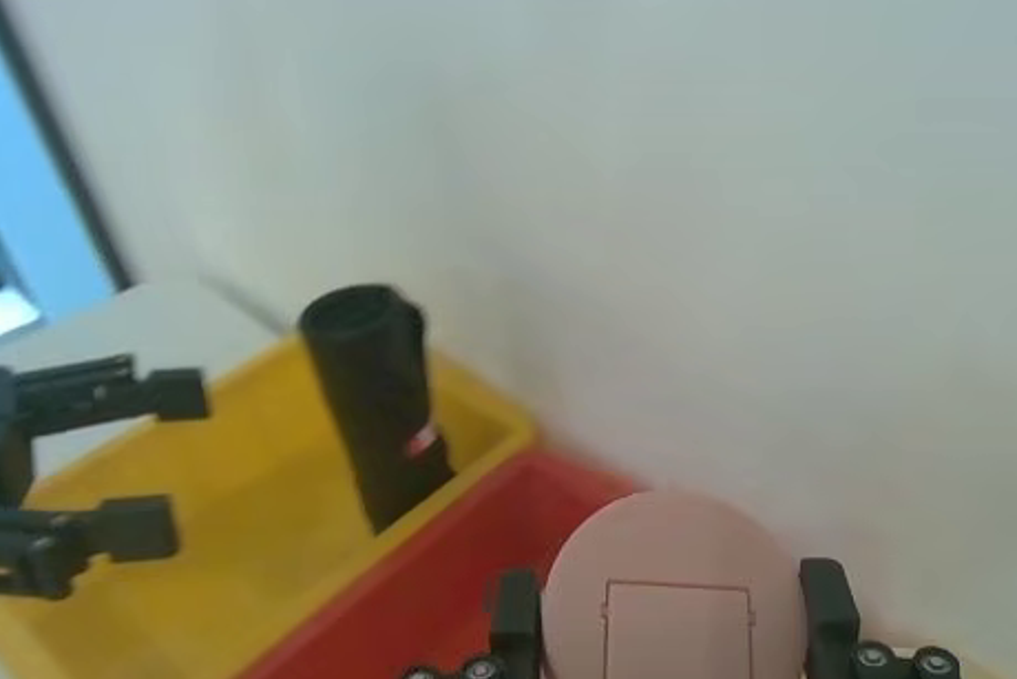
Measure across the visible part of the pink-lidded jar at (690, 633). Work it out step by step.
Physical size ≈ 4.9 cm
Edges: (542, 633), (805, 633)
Size in the image = 805 − 542 = 263 px
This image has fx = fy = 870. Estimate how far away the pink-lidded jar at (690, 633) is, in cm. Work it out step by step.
Depth = focal length × physical size ÷ size in the image = 870 × 4.9 ÷ 263 = 16.2 cm
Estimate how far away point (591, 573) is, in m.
0.163
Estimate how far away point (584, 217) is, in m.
0.367
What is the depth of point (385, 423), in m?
0.394
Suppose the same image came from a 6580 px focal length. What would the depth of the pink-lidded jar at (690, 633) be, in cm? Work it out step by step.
Depth = focal length × physical size ÷ size in the image = 6580 × 4.9 ÷ 263 = 122.6 cm
